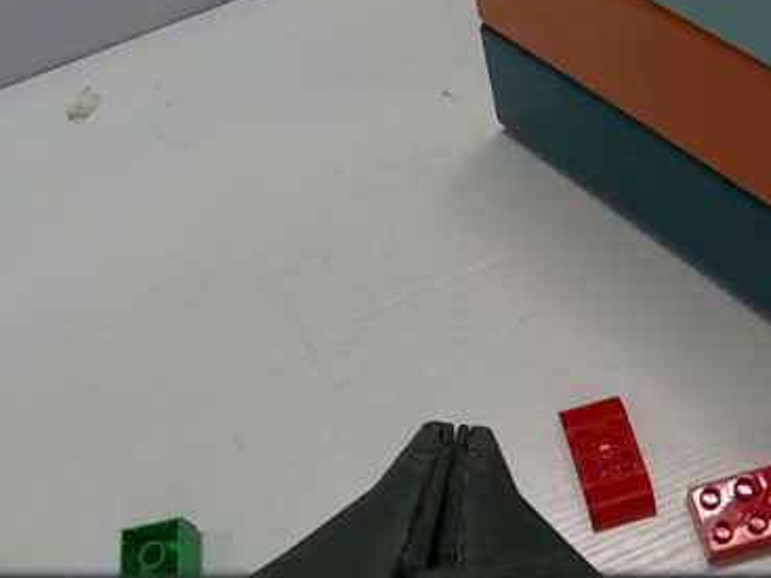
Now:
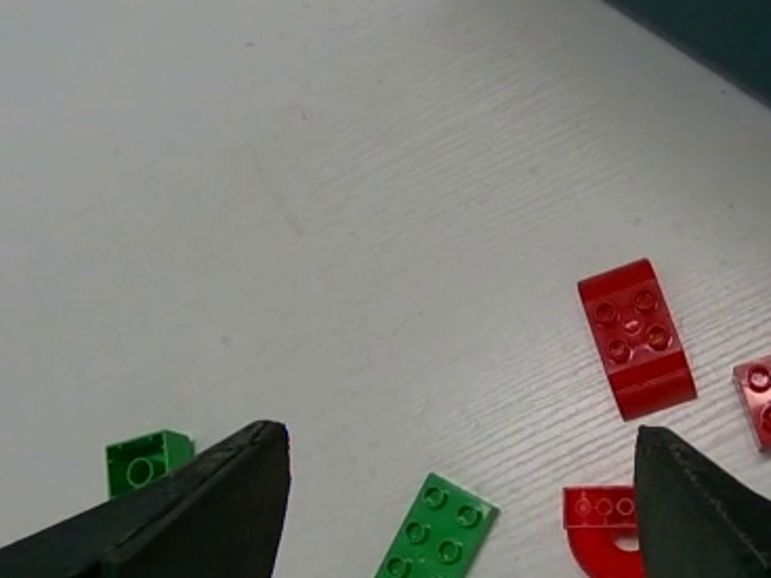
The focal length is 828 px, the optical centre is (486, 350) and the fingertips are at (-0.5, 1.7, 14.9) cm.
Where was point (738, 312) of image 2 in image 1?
[691, 445]
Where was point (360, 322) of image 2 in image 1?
[365, 435]
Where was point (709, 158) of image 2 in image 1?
[669, 320]
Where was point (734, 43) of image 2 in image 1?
[690, 230]
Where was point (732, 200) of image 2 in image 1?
[687, 354]
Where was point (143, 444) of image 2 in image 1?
[159, 529]
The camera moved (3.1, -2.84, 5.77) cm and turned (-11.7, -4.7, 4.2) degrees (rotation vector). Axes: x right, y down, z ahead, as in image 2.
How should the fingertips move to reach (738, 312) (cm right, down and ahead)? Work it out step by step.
Match in image 1: (691, 445)
Lens distortion: small
Corrected for the turn = (691, 445) rotated by (11.7, 4.7, -4.2) degrees = (765, 257)
Shift in y = 257 − 312 = -55 px
Pixels from centre = 257 − 350 = -93 px
Depth = (focal length × move down − pixels from centre × move ahead) / shift = (828 × (-2.84) − (-93) × 5.77) / (-55) = (-2351.52 − (-536.61)) / (-55) = -1814.91 / (-55) = 33.0 cm
Right of the camera = (x − centre x) × depth / focal length = (738 − 486) × 33.0 / 828 = 10.0 cm
Down from the camera = (y − centre y) × depth / focal length = (312 − 350) × 33.0 / 828 = -1.5 cm
From the fingertips = (right, down, depth) − fingertips = (10.0, -1.5, 33.0) − (-0.5, 1.7, 14.9) = (10.5, -3.2, 18.1) cm
Is that point where the fingertips would close? no
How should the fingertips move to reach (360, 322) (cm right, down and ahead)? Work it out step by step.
Match in image 1: (365, 435)
Lens distortion: small
Corrected for the turn = (365, 435) rotated by (11.7, 4.7, -4.2) degrees = (434, 271)
Shift in x = 434 − 360 = 74 px
Pixels from centre = 434 − 486 = -52 px
Depth = (focal length × move right − pixels from centre × move ahead) / shift = (828 × 3.1 − (-52) × 5.77) / 74 = (2566.8 − (-300.04)) / 74 = 2866.84 / 74 = 38.7 cm
Right of the camera = (x − centre x) × depth / focal length = (360 − 486) × 38.7 / 828 = -5.9 cm
Down from the camera = (y − centre y) × depth / focal length = (322 − 350) × 38.7 / 828 = -1.3 cm
From the fingertips = (right, down, depth) − fingertips = (-5.9, -1.3, 38.7) − (-0.5, 1.7, 14.9) = (-5.4, -3.0, 23.8) cm
Is that point where the fingertips would close? no
